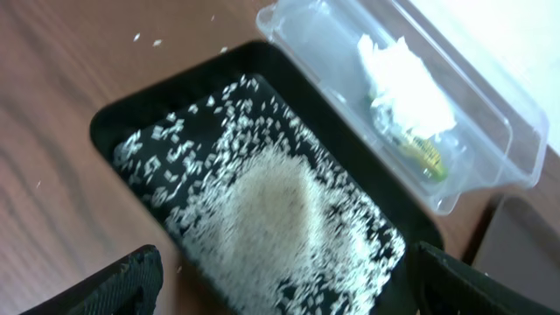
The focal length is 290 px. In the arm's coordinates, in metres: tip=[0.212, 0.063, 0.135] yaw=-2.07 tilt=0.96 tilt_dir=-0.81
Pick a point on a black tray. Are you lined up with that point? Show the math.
Black tray: pixel (133, 113)
Going straight down, the gripper lands at: (204, 274)
Gap right in the image ≈ -0.071 m
Gap up in the image ≈ 0.114 m
Image right, in the arm's axes = (cos(yaw), sin(yaw)) = (cos(-2.07), sin(-2.07)) = (-0.479, -0.878)
Image up, in the arm's axes = (-sin(yaw), cos(yaw)) = (0.878, -0.479)
Move = gap right × image right + gap up × image up = -0.071 × (-0.479, -0.878) + 0.114 × (0.878, -0.479) = (0.134, 0.008) m
New position = tip + move = (0.212, 0.063) + (0.134, 0.008) = (0.346, 0.071) m
Length of the move = √(0.134² + 0.008²) = 0.134 m
Lined up (within 0.02 m)? 0.134 ≥ 0.02, so no
